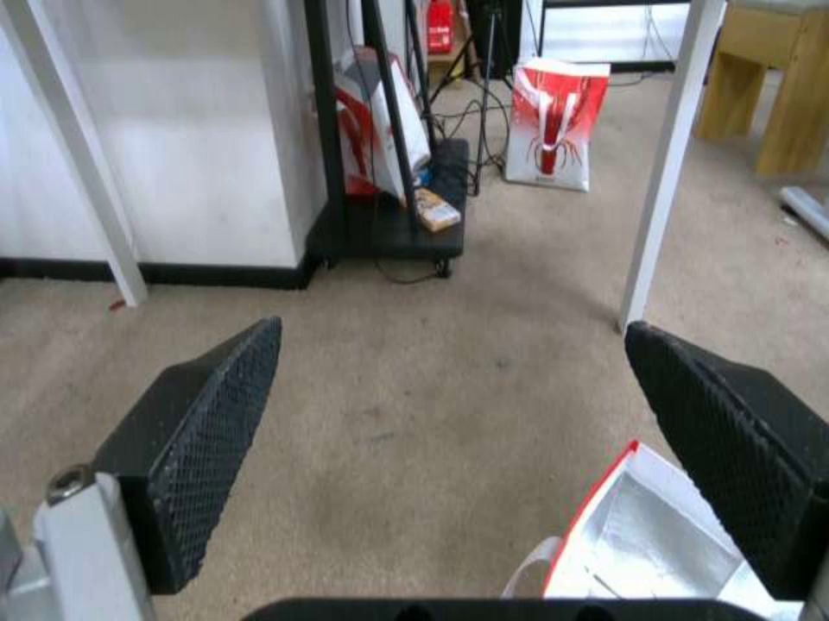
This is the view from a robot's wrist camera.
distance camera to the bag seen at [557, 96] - 4 ft
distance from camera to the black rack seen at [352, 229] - 4 ft
